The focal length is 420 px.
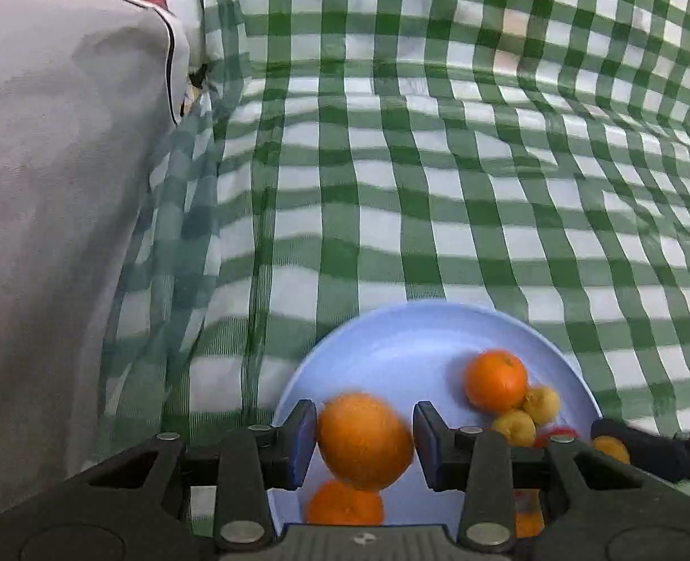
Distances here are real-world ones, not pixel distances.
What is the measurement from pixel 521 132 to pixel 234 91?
29.5 centimetres

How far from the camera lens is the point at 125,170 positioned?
0.872 ft

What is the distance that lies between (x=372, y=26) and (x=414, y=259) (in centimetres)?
29.4

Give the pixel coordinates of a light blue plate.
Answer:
(408,344)

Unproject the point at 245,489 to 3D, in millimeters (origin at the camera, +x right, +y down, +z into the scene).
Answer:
(-19, 39, 71)

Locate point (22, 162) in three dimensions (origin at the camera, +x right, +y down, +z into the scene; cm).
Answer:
(-17.3, -6.6, 16.8)

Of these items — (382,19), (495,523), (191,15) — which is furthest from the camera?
(382,19)

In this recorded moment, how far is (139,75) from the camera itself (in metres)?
0.271

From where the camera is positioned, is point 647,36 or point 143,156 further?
point 647,36

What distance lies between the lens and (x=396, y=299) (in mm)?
274

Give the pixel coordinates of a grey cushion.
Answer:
(37, 187)

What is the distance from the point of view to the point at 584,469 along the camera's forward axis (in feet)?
0.253

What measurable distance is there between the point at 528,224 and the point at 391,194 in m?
0.117

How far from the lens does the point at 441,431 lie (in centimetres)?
10.9

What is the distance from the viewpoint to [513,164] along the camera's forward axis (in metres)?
0.360

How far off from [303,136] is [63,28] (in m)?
0.228

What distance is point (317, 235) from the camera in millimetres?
279

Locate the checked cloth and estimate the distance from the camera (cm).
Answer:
(548, 187), 34.8 cm

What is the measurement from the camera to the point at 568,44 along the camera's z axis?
40.7 cm

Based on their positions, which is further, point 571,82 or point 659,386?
point 571,82
